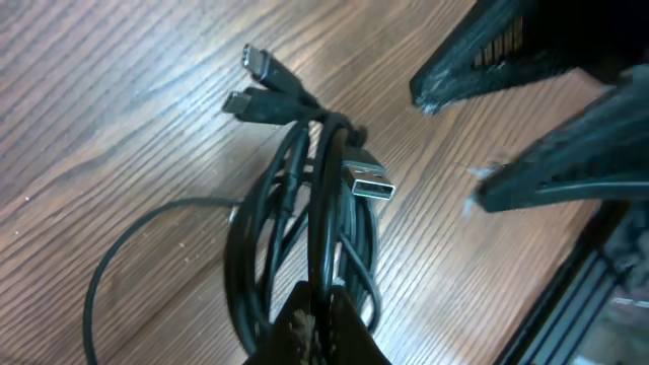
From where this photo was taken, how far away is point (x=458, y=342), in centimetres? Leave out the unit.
29.4

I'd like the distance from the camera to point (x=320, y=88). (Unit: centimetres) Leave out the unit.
24.3

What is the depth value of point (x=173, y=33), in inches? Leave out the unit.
8.2

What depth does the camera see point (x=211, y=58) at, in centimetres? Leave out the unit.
21.7

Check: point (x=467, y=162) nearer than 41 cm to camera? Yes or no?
Yes

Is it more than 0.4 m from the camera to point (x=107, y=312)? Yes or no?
No

